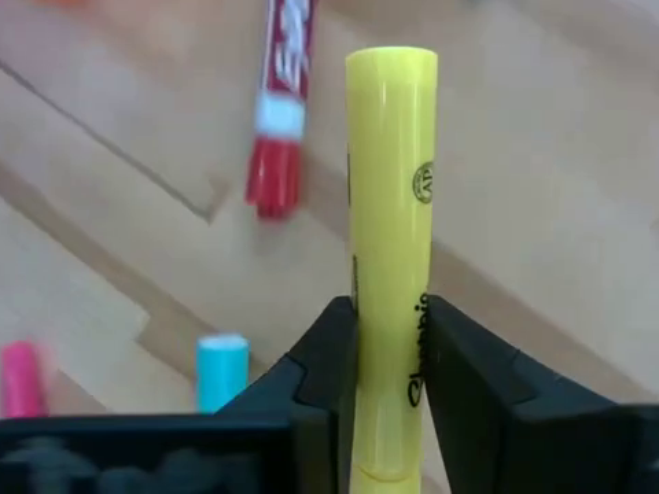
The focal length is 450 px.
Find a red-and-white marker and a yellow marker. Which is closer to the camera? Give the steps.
Red-and-white marker: at (280, 109), depth: about 15.0 cm
Yellow marker: at (390, 73), depth: about 8.3 cm
Comparison: 8.3 < 15.0
Closer: yellow marker
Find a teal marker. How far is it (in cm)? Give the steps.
Pixel: (223, 349)
Edge pixels: (198, 373), (247, 373)
Apparent span = 247 - 198 = 49 px
Real span: about 1.8 cm
Distance from the camera = focal length * real span / apparent span = 450 * 1.8 / 49 = 16.5 cm
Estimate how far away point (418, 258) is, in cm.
9.1
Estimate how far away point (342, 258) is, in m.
0.170
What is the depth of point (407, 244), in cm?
8.9
